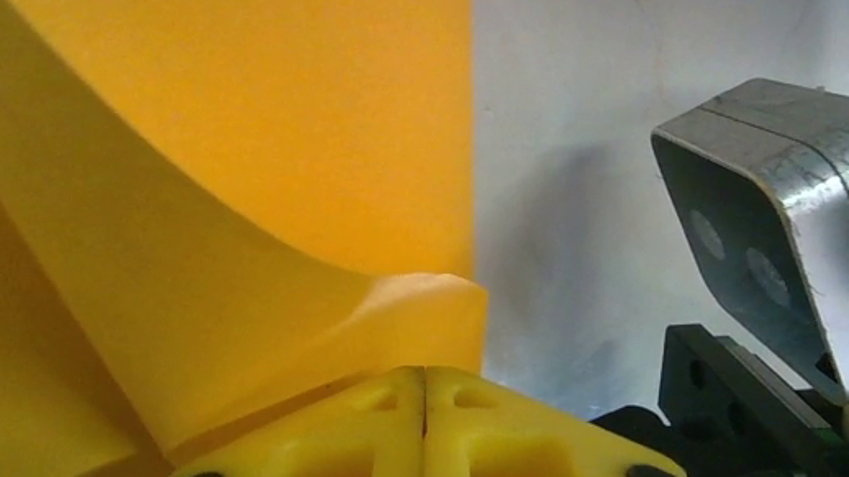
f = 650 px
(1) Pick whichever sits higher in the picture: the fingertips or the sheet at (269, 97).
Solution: The sheet at (269, 97).
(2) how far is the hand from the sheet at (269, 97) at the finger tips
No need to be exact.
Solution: 5 cm.
